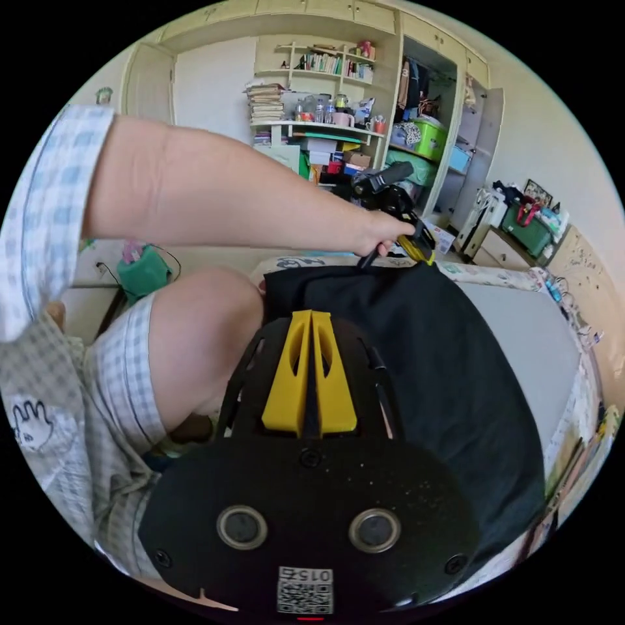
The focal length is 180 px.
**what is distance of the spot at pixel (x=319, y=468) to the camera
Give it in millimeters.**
I'd say 42 millimetres.

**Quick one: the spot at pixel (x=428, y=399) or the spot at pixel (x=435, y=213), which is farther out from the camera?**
Probably the spot at pixel (x=435, y=213).

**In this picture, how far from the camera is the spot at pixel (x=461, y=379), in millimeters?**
The depth is 234 millimetres.

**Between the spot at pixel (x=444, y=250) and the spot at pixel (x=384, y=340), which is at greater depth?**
The spot at pixel (x=444, y=250) is the farther one.

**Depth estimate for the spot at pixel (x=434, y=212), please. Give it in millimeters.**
About 2010 millimetres from the camera.

